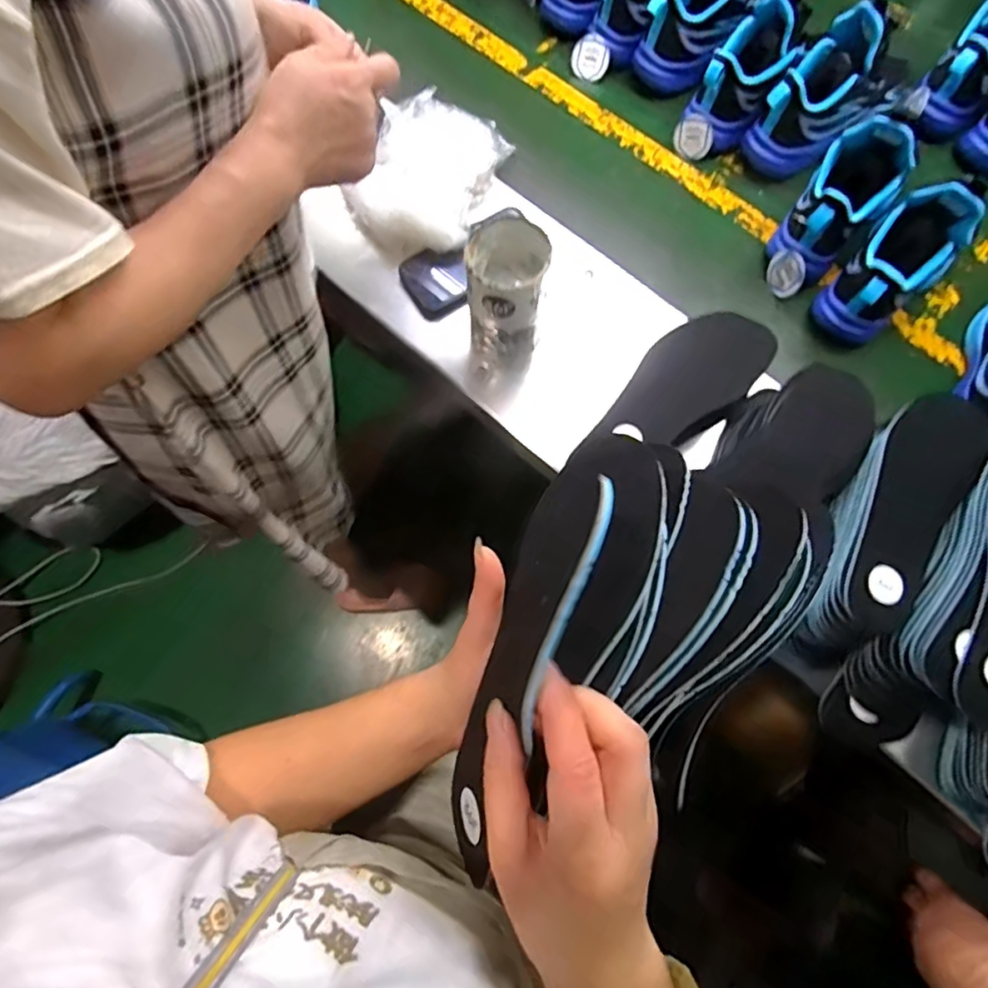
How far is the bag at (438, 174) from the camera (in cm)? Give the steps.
Edge pixels: (461, 108), (384, 252)
Actual size: about 19.1 cm
Size in the image = sqrt((461 - 384)^2 + (252 - 108)^2) = 163 px
Focal length: about 580 px
Depth = focal length * actual size / size in the image = 580 * 19.1 / 163 = 68.0 cm
